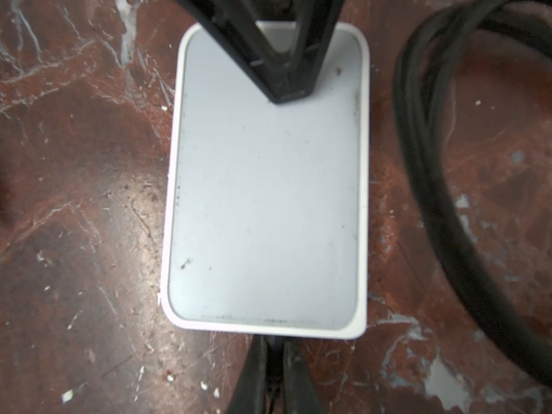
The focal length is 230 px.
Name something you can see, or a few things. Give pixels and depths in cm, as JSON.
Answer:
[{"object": "white switch box", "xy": [263, 200], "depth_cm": 8.3}]

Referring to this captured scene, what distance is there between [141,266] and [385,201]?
0.362ft

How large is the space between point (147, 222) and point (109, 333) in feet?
0.156

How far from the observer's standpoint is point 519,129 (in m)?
0.104

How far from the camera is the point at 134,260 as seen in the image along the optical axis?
0.336 feet

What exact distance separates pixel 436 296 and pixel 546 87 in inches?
3.91

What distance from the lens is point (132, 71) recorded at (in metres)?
0.110

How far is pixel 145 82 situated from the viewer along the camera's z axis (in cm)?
10.9

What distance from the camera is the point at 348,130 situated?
0.276 feet

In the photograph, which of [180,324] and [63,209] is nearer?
[180,324]

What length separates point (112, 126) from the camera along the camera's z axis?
0.354 ft

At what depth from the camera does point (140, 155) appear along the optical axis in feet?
0.349

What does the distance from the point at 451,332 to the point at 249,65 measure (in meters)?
0.123

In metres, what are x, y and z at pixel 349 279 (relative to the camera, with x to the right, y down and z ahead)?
(0.025, 0.023, 0.079)

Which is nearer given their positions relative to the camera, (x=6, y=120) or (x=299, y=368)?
(x=299, y=368)

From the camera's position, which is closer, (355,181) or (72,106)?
(355,181)

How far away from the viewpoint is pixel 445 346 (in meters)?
0.097

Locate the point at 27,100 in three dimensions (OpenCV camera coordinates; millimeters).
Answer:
(-119, -48, 110)
